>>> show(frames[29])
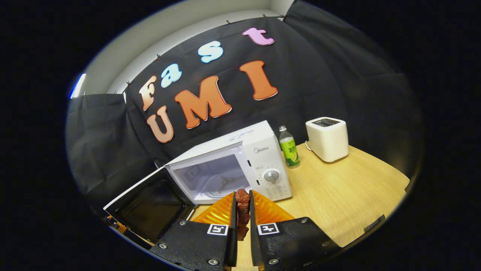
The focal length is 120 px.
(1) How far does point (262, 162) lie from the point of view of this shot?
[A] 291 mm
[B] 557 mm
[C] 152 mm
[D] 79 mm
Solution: A
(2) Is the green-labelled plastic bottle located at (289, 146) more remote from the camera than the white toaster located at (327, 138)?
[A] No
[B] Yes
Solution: B
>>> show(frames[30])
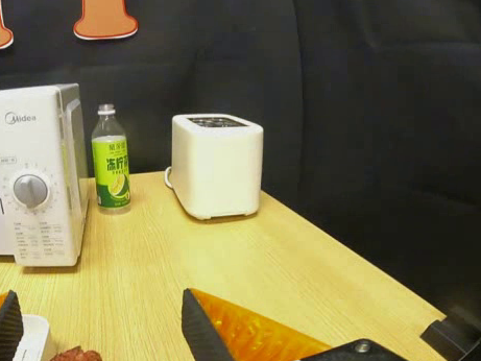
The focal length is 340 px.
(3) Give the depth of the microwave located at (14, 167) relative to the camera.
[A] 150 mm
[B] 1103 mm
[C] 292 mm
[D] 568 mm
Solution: C
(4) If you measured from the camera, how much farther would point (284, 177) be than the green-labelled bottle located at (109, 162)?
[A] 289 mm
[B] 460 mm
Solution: B
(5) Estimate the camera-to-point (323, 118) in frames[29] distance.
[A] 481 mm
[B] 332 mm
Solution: A
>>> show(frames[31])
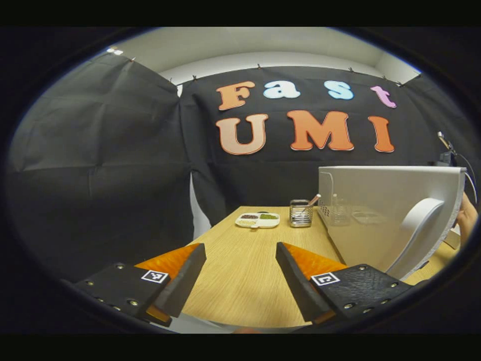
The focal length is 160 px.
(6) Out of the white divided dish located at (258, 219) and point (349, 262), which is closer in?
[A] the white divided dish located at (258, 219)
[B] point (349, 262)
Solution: B
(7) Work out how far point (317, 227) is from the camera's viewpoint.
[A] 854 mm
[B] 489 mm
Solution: B
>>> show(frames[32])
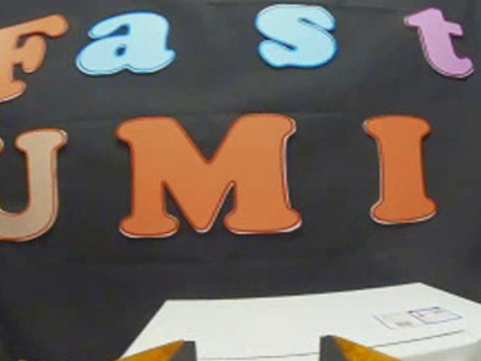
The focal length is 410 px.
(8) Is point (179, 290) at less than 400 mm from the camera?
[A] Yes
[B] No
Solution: B
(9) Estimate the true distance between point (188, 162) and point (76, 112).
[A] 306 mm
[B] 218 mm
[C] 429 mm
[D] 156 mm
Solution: A
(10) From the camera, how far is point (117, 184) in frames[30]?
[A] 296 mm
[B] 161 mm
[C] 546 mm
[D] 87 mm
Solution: C
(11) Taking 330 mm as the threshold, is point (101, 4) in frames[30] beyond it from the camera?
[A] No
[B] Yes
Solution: B
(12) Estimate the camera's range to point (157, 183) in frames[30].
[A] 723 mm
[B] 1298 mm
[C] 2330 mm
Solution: A
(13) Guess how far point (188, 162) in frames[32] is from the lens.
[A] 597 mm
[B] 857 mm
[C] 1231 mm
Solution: B
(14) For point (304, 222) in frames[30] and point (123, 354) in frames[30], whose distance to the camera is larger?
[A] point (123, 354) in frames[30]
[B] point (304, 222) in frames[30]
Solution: B
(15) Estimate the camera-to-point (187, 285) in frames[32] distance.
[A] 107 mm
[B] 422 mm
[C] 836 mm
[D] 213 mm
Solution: C
